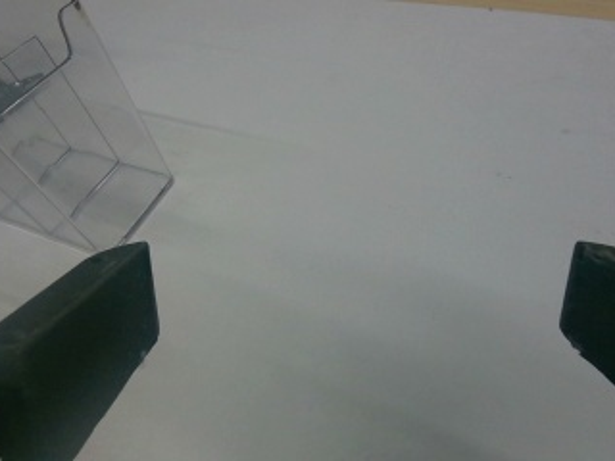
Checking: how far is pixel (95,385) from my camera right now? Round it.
Maybe 0.07 m.
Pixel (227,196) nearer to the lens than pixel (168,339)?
No
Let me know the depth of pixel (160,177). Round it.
Somewhere near 0.23 m.
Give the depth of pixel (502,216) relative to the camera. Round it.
Roughly 0.19 m.
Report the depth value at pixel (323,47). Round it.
0.30 m from the camera.
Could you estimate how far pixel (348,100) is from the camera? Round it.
0.26 m from the camera.
